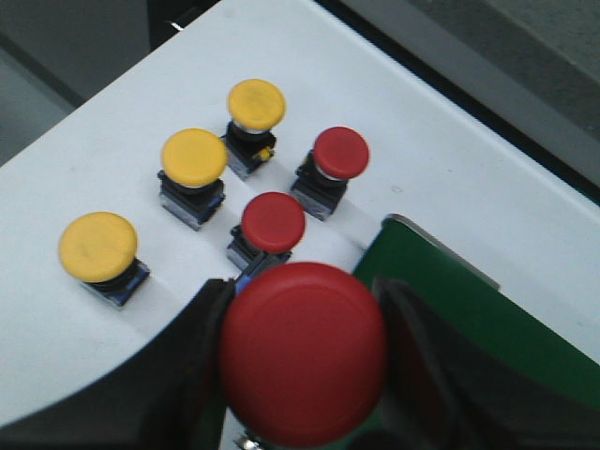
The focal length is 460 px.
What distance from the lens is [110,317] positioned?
29.6cm

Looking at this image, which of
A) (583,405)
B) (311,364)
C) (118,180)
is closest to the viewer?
(583,405)

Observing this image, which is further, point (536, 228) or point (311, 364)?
point (536, 228)

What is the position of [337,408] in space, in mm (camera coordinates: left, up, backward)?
(-8, -44, -99)

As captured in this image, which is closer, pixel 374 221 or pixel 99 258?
pixel 99 258

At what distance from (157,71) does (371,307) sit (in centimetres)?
32.9

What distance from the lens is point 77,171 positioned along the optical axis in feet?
1.081

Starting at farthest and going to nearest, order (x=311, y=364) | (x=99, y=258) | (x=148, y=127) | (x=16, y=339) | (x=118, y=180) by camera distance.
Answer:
(x=148, y=127) → (x=118, y=180) → (x=16, y=339) → (x=99, y=258) → (x=311, y=364)

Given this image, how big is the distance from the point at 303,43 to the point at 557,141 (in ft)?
0.790

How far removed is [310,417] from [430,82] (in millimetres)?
395

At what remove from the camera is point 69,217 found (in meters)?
0.316

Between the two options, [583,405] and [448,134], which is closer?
[583,405]

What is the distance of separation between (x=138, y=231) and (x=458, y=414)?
286 millimetres

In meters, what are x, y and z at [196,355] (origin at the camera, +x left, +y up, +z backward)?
(0.018, -0.027, -0.082)

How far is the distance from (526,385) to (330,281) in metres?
0.045

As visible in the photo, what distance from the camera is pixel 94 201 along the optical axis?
0.323m

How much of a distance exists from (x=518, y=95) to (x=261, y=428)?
379mm

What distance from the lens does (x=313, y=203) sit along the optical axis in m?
0.339

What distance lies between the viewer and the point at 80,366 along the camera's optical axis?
0.282 meters

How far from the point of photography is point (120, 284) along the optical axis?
10.66 inches

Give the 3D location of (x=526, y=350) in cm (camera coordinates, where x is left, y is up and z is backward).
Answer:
(-13.3, -8.6, -27.3)

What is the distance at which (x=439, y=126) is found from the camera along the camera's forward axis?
1.369 feet

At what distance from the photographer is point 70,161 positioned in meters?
0.331
